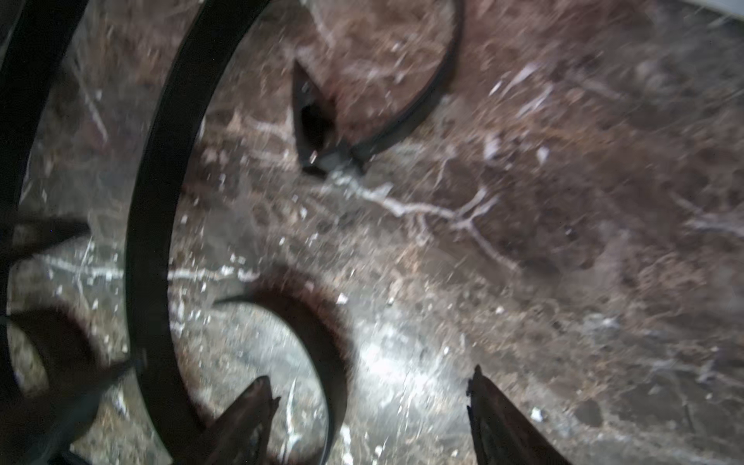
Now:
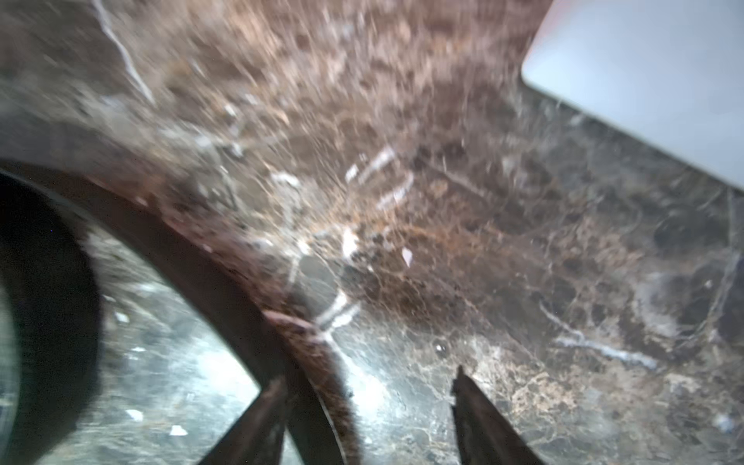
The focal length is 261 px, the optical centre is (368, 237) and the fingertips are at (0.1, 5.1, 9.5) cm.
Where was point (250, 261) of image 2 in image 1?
[405, 165]
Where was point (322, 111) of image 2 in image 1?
[471, 40]
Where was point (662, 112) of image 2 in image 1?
out of view
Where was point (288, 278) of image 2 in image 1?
[436, 177]
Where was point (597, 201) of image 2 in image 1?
[736, 94]
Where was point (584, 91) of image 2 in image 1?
out of view
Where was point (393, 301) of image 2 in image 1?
[527, 193]
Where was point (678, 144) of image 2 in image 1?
out of view
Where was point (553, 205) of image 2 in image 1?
[689, 102]
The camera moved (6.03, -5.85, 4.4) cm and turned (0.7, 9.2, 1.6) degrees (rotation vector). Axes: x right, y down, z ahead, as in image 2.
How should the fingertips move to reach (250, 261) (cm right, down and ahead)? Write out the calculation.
Same point in image 1: (405, 165)
Lens distortion: small
Without the rotation = (405, 165) rotated by (-0.7, -9.2, -1.6) degrees = (361, 169)
Disparity in x = 361 − 250 = 111 px
Pixels from centre = 361 − 368 = -7 px
Depth = (focal length × move right − pixels from centre × move ahead) ÷ disparity = (261 × 6.03 − (-7) × 4.4) ÷ 111 = (1573.83 − (-30.8)) ÷ 111 = 1604.63 ÷ 111 = 14.5 cm
Right of the camera = (x − centre x) × depth ÷ focal length = (250 − 368) × 14.5 ÷ 261 = -6.6 cm
Down from the camera = (y − centre y) × depth ÷ focal length = (261 − 237) × 14.5 ÷ 261 = 1.3 cm
From the fingertips = (right, down, depth) − fingertips = (-6.6, 1.3, 14.5) − (0.1, 5.1, 9.5) = (-6.7, -3.8, 5.0) cm
Would the fingertips close on that exact spot? no
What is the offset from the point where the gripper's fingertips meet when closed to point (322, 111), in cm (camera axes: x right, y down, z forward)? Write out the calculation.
Same point in image 1: (471, 40)
Lens distortion: small
Without the rotation = (471, 40) rotated by (-0.7, -9.2, -1.6) degrees = (419, 52)
Disparity in x = 419 − 322 = 97 px
Pixels from centre = 419 − 368 = 51 px
Depth = (focal length × move right − pixels from centre × move ahead) ÷ disparity = (261 × 6.03 − 51 × 4.4) ÷ 97 = (1573.83 − 224.4) ÷ 97 = 1349.43 ÷ 97 = 13.9 cm
Right of the camera ≈ -2.5 cm
Down from the camera ≈ -6.3 cm
From the fingertips = (right, down, depth) − fingertips = (-2.5, -6.3, 13.9) − (0.1, 5.1, 9.5) = (-2.6, -11.4, 4.4) cm
Would the fingertips close on that exact spot? no
